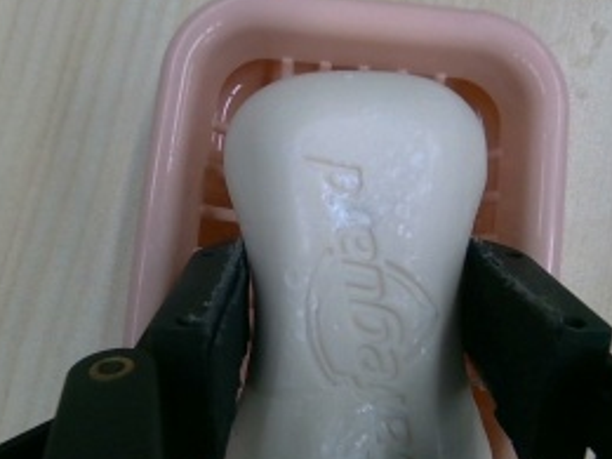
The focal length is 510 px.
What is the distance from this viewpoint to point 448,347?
0.254ft

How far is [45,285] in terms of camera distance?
0.432 feet

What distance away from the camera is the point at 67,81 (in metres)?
0.14

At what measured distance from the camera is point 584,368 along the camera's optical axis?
6.6cm

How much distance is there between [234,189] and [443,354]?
42 mm

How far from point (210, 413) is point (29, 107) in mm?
107

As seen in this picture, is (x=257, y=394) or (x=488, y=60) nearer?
(x=257, y=394)

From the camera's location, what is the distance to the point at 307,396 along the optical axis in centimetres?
7.3

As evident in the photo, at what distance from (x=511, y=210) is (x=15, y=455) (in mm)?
95

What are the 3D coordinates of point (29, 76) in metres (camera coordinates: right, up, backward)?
(-0.073, 0.040, -0.137)

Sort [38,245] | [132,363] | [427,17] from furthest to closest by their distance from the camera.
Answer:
[38,245], [427,17], [132,363]

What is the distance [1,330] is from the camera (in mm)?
131

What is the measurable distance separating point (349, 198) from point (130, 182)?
0.08 meters

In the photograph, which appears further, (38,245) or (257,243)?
(38,245)

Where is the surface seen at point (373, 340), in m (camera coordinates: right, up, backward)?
(0.010, -0.016, -0.073)

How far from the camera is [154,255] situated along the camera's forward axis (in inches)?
4.02

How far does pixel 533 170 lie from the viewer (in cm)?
10.2

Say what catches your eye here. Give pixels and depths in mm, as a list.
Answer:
- pink soap dish [170, 165]: 104 mm
